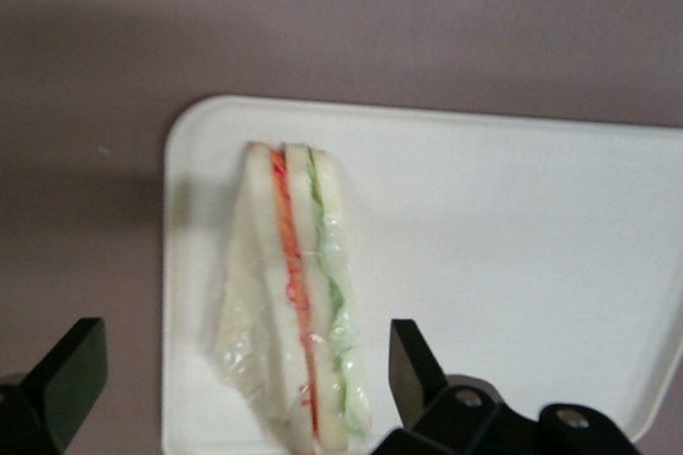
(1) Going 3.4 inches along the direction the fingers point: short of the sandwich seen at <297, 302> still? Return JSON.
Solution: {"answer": false}
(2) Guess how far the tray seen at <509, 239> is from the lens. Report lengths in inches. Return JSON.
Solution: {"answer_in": 12.5}
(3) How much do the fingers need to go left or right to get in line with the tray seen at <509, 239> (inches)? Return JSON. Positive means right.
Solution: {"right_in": 6.3}
